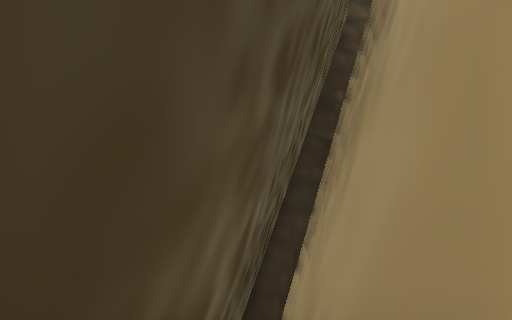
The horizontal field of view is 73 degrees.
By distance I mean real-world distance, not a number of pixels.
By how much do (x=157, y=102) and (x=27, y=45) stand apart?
78 mm

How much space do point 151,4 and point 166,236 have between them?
5.93 inches

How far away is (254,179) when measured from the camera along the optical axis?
1.728 ft

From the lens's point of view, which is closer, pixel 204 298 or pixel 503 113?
pixel 503 113

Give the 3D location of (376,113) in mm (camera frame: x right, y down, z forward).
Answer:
(108, -42, 308)

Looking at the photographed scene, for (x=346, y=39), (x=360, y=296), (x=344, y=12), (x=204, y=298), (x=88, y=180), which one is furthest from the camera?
(x=346, y=39)

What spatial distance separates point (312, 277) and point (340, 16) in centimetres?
128.2

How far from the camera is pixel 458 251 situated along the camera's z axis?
8.2cm

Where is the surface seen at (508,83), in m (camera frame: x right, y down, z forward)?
(0.060, -0.018, 0.082)

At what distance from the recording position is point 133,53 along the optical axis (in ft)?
0.46

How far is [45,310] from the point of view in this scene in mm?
133

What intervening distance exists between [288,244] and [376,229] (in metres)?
1.13

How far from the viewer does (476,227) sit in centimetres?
7.7

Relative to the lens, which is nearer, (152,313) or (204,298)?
(152,313)

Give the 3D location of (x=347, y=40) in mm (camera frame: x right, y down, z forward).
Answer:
(530, -693, 1995)

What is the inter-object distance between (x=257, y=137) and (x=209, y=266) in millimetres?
170

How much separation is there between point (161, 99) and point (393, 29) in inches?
12.26

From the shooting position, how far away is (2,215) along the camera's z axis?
10.1 cm

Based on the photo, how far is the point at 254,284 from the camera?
1.18 m

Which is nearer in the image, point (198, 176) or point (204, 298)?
point (198, 176)

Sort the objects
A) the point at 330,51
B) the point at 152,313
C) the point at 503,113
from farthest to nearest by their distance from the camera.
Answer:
1. the point at 330,51
2. the point at 152,313
3. the point at 503,113

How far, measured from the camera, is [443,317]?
0.260 ft

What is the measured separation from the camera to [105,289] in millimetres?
174
